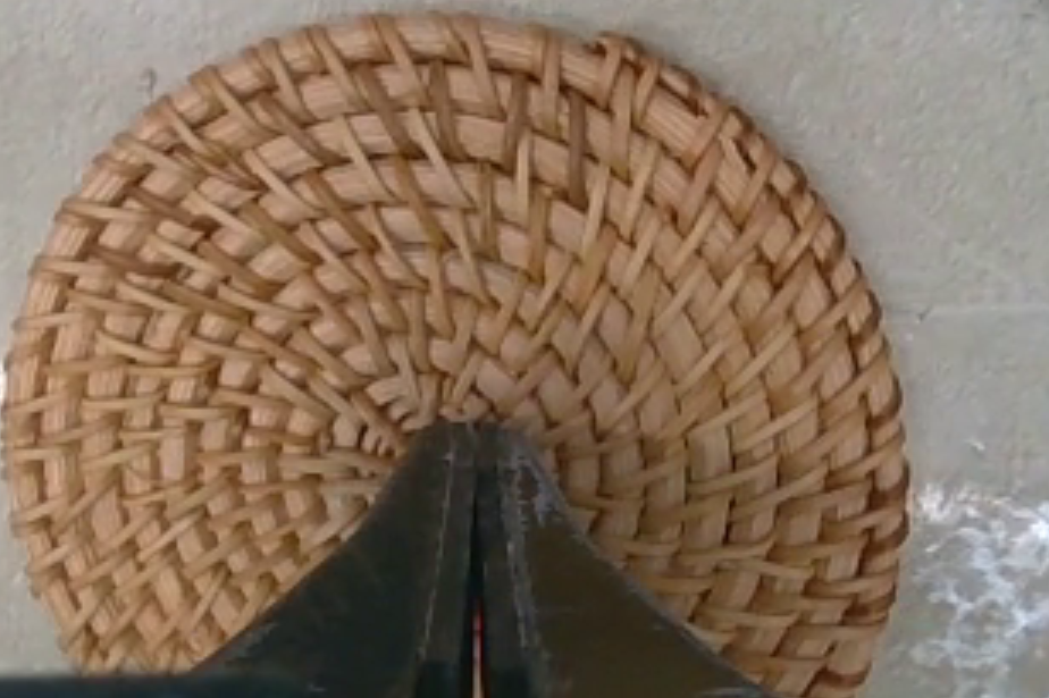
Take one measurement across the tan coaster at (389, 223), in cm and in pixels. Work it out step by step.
Physical size ≈ 10.1 cm
Edges: (15, 330), (893, 374)
Size in pixels = √((893 - 15)² + (374 - 330)²) = 879 px
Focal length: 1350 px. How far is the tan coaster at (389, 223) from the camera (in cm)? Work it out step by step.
Distance from the camera = focal length · physical size / size in pixels = 1350 · 10.1 / 879 = 15.5 cm
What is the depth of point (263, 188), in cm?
15.1
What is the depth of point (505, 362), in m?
0.149
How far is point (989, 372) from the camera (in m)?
0.147
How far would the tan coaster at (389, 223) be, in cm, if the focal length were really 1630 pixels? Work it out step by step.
Distance from the camera = focal length · physical size / size in pixels = 1630 · 10.1 / 879 = 18.7 cm
